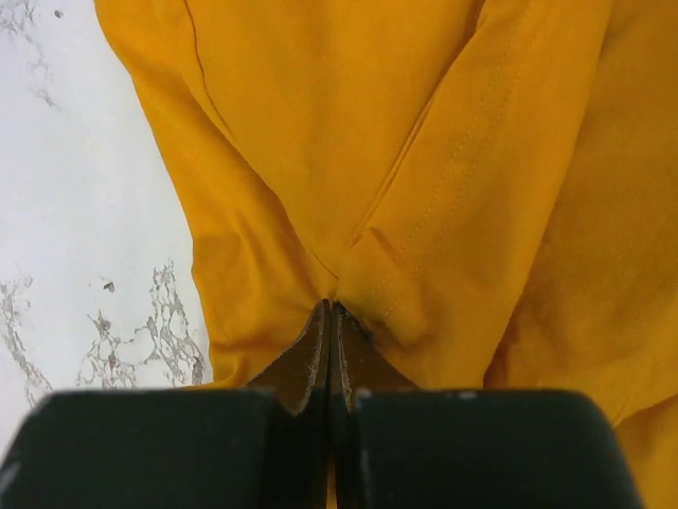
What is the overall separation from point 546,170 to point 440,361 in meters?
0.062

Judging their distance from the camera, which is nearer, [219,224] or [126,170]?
[219,224]

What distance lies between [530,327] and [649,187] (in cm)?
5.1

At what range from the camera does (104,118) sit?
18.9 cm

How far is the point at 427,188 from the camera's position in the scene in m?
0.122

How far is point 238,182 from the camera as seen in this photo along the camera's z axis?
0.151m

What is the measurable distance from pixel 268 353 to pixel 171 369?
2.19 inches

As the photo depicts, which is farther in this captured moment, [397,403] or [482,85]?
[482,85]

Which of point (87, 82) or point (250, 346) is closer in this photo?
point (250, 346)

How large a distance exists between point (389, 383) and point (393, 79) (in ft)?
0.292

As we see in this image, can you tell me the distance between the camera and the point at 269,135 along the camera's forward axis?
0.438ft

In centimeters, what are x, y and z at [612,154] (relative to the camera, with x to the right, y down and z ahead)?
(8.0, -2.9, 11.9)

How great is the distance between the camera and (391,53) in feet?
0.402

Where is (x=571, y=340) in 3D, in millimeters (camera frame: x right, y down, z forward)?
(64, 23, 113)

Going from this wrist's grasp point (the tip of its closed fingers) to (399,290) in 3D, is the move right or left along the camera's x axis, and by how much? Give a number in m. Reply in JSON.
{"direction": "right", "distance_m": 0.020}

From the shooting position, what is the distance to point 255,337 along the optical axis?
0.158 meters

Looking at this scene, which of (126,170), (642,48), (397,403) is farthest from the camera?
(126,170)

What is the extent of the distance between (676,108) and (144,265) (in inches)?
7.86

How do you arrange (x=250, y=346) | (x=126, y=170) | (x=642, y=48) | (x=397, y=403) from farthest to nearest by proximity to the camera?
(x=126, y=170) → (x=250, y=346) → (x=642, y=48) → (x=397, y=403)

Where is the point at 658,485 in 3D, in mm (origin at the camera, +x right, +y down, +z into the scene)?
(88, 63, 112)

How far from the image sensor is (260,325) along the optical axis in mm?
157

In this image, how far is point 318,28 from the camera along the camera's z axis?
0.410 ft

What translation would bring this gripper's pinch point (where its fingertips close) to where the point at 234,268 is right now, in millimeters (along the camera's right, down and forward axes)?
(-38, -16, 12)

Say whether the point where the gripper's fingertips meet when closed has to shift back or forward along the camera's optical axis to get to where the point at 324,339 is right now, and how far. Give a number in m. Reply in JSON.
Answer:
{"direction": "back", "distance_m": 0.041}

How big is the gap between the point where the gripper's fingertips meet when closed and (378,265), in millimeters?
33

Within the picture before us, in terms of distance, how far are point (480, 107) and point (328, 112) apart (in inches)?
1.76

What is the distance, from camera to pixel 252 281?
0.513 feet
